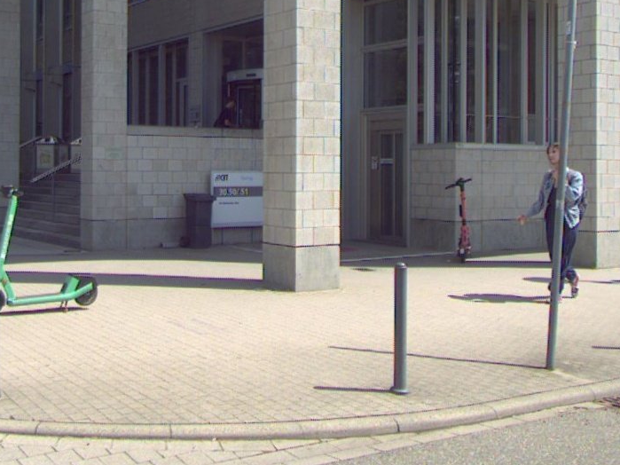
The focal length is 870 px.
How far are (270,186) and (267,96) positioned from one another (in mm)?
1024

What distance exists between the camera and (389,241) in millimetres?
16361

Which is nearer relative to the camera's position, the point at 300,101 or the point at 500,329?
the point at 500,329

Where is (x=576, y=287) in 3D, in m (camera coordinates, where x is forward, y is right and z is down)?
(10.72, 3.00, 0.57)

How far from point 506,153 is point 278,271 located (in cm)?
736

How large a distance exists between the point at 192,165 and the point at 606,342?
9082mm

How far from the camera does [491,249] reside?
15.0 metres

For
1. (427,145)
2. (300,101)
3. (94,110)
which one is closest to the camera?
(300,101)

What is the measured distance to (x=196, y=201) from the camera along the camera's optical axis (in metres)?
15.1

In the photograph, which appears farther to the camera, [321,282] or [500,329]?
[321,282]

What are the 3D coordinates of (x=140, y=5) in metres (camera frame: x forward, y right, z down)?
(23.80, -4.74, -6.11)

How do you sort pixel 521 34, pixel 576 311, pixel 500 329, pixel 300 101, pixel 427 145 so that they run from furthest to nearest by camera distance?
pixel 521 34, pixel 427 145, pixel 300 101, pixel 576 311, pixel 500 329

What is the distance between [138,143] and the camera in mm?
14834

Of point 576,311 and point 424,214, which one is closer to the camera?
point 576,311

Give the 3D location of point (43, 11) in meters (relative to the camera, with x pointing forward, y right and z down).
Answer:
(30.10, -9.61, -7.64)

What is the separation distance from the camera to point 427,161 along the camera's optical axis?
15.7 m

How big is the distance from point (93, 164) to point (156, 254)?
7.57 ft

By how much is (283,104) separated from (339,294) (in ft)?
7.03

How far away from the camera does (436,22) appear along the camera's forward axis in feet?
52.5

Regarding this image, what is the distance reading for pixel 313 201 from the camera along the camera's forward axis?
1019 centimetres

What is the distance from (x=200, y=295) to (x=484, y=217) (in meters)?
7.94

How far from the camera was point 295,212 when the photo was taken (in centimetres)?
1003

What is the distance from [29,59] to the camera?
3270 cm
